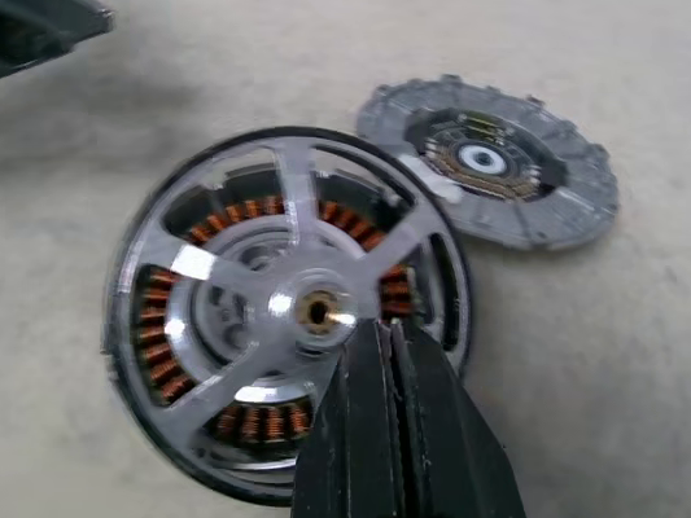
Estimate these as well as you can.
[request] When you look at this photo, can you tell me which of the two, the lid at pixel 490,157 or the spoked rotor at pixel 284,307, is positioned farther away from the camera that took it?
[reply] the lid
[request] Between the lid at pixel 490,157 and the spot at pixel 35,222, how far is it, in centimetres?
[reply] 15.5 centimetres
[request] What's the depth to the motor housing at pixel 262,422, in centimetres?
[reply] 10.3 centimetres
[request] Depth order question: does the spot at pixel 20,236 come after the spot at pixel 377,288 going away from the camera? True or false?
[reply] true
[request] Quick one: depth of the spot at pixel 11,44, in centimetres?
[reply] 15.6 centimetres
